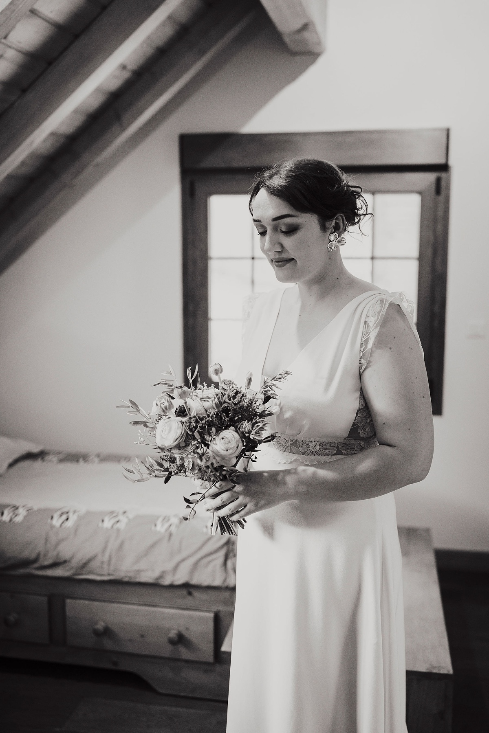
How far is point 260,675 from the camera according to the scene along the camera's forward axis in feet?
4.83

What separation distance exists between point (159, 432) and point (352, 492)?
41cm

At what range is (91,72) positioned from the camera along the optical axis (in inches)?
95.8

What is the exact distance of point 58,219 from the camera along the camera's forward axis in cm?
362

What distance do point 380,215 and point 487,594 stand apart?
197 cm

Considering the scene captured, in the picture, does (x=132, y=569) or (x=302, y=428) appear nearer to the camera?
(x=302, y=428)

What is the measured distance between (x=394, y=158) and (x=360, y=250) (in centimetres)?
48

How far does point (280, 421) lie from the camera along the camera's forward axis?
141cm

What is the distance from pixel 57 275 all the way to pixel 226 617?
2165mm

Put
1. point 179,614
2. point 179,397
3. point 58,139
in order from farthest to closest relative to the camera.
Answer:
point 58,139, point 179,614, point 179,397

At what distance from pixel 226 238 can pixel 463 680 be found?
7.72 ft

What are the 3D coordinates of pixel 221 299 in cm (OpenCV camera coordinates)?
(-13, -37, 356)

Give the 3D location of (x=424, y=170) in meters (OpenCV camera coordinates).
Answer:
(0.90, -0.98, 3.25)

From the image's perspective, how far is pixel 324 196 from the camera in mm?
1357

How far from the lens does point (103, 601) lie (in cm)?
248

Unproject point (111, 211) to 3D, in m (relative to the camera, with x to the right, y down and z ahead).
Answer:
(-0.73, -0.85, 3.56)

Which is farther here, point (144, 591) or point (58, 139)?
point (58, 139)

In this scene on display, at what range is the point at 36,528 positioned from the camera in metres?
2.55

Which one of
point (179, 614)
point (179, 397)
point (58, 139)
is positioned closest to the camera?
point (179, 397)

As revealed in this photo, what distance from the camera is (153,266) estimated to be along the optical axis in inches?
140

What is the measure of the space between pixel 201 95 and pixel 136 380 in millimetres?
1577

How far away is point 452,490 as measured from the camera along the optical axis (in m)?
3.41
